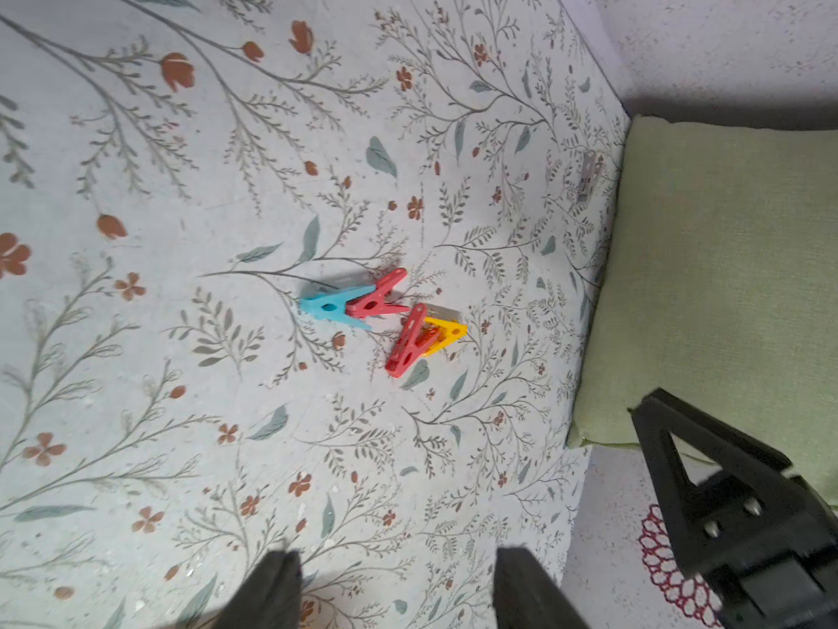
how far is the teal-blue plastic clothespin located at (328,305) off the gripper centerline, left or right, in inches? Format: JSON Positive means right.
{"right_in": -2.0}

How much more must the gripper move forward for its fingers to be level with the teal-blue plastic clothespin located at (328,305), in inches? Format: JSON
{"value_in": 7.5}

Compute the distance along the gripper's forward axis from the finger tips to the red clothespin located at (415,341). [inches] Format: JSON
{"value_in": 9.1}

